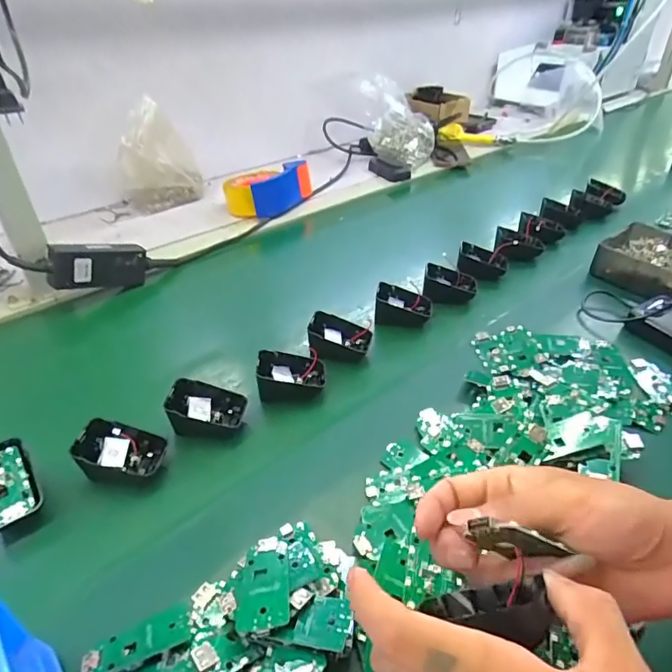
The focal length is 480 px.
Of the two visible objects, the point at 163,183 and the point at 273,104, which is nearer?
the point at 163,183

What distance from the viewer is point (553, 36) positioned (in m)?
1.52

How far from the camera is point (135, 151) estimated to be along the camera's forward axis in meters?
0.80

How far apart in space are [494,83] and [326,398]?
135.6 cm

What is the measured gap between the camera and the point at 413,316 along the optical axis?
1.847ft

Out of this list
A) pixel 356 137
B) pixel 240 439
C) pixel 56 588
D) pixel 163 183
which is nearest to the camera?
pixel 56 588

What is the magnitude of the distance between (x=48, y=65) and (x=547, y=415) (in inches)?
39.21

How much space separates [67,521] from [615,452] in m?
0.44

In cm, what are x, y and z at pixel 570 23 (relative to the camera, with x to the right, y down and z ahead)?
(71.3, -94.8, 146.7)

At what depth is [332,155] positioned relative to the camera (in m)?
1.18

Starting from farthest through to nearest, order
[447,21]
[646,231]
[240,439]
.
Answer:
[447,21] → [646,231] → [240,439]

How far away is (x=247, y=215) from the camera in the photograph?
83.2cm

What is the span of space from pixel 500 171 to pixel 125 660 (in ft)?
3.68

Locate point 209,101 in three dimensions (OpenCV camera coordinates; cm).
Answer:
(-31.0, -57.4, 118.0)

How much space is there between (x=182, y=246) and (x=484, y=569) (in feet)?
2.12

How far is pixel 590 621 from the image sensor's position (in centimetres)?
19.7

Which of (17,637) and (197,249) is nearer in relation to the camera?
(17,637)

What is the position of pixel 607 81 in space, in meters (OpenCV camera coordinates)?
(0.853, -0.800, 1.519)

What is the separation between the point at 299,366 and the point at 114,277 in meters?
0.30

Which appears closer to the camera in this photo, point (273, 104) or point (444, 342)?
point (444, 342)

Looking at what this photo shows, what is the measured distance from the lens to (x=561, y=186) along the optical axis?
4.094ft

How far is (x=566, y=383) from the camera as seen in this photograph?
459 mm

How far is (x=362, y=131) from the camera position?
1117 mm
